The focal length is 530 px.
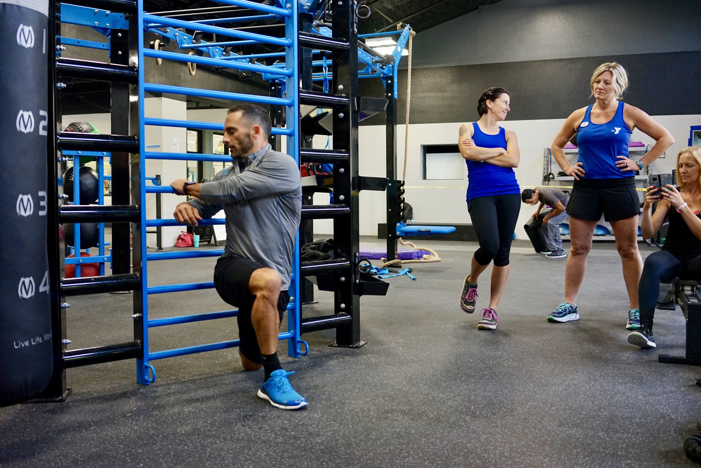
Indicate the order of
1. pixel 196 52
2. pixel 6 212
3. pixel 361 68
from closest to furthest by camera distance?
pixel 6 212 → pixel 196 52 → pixel 361 68

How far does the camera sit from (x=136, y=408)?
6.26 ft

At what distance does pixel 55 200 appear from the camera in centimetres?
191

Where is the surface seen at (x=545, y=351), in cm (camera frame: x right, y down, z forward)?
(98, 59, 267)

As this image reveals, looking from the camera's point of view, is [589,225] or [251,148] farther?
[589,225]

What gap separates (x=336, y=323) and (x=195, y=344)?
76 centimetres

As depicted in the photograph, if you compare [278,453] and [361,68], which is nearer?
[278,453]

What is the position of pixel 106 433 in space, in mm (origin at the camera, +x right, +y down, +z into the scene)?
(-777, 633, 1695)

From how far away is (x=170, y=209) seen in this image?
9188 mm

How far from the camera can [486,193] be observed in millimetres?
3098

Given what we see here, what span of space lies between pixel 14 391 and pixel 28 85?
70 cm

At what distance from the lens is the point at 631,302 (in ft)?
10.2

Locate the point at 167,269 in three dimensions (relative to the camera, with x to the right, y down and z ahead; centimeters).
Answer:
(-204, 40, 595)

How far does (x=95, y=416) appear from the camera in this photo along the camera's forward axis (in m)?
1.84

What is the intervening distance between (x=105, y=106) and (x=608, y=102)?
1139 cm

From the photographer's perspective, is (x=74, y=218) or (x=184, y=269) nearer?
(x=74, y=218)

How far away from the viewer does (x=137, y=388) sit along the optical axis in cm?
212

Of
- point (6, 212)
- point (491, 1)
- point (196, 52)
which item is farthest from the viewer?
point (491, 1)

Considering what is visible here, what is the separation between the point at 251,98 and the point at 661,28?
10.4 meters

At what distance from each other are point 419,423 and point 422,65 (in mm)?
10444

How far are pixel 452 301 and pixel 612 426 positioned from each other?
229cm

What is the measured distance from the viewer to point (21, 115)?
120cm

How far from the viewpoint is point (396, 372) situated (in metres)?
2.33
